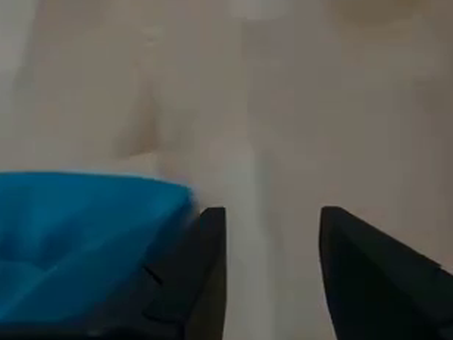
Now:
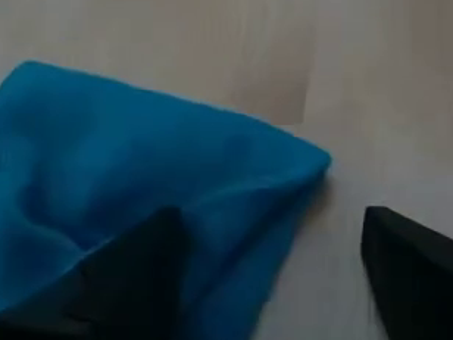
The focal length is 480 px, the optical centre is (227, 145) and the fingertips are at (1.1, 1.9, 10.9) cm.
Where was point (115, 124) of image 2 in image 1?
[54, 198]
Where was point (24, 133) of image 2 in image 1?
out of view
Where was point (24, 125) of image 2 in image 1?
out of view
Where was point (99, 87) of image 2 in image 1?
[42, 178]
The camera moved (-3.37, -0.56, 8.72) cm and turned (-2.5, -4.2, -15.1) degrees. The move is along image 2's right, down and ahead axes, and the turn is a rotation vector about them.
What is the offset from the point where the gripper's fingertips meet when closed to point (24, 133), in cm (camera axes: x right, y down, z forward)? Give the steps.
Same point in image 1: out of view, so can't triangulate
Depth by eye ~ 11.4 cm
Right of the camera = (x - centre x) * depth / focal length = (24 - 227) * 11.4 / 480 = -4.8 cm
Down from the camera = (y - centre y) * depth / focal length = (133 - 145) * 11.4 / 480 = -0.3 cm
From the fingertips = (right, down, depth) - fingertips = (-4.8, -0.3, 11.4) - (1.1, 1.9, 10.9) = (-5.9, -2.2, 0.5) cm
Would the fingertips close on that exact spot? no
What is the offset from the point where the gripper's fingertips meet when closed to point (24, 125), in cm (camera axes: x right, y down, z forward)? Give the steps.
Same point in image 1: out of view, so can't triangulate
Depth by eye ~ 11.5 cm
Right of the camera = (x - centre x) * depth / focal length = (24 - 227) * 11.5 / 480 = -4.9 cm
Down from the camera = (y - centre y) * depth / focal length = (125 - 145) * 11.5 / 480 = -0.5 cm
From the fingertips = (right, down, depth) - fingertips = (-4.9, -0.5, 11.5) - (1.1, 1.9, 10.9) = (-6.0, -2.4, 0.6) cm
Would the fingertips close on that exact spot? no
